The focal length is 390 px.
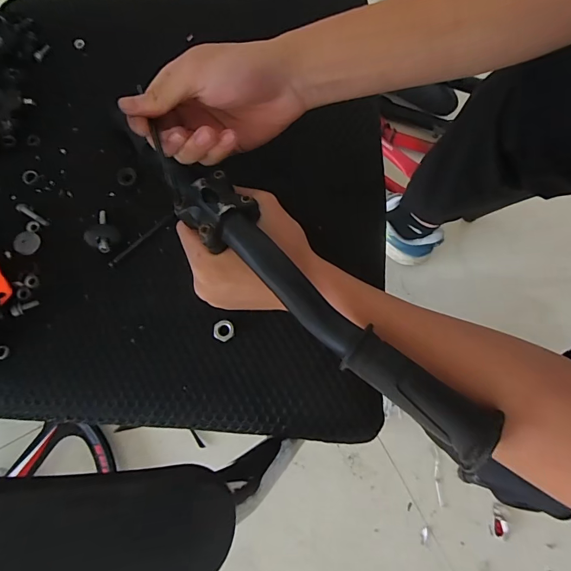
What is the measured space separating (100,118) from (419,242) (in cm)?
57.1

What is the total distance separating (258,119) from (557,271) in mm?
804

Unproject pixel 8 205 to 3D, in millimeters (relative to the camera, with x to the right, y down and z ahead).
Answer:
(-260, -76, 355)

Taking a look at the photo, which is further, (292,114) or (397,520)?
(397,520)

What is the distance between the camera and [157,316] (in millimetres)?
333

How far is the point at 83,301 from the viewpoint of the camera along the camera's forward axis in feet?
1.10

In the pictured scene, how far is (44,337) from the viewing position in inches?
12.99

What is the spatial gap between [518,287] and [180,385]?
78.3cm

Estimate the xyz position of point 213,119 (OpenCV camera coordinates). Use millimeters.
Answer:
(-54, -124, 276)

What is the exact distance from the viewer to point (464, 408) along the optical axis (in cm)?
21.5

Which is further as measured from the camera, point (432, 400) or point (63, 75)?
point (63, 75)

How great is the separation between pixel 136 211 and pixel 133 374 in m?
0.15

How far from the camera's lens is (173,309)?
0.33 meters

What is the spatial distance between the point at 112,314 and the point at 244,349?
11.9cm

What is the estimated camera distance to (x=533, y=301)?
825 millimetres

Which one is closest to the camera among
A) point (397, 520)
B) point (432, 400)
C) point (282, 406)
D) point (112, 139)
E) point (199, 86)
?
point (432, 400)

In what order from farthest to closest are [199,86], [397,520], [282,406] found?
[397,520], [282,406], [199,86]

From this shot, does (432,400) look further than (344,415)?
No

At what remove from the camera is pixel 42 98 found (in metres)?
0.38

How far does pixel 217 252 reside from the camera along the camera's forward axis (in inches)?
10.25

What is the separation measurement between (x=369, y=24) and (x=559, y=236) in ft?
2.51

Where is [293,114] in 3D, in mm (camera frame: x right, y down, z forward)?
(6, -129, 279)

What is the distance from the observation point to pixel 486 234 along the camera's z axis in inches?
33.50
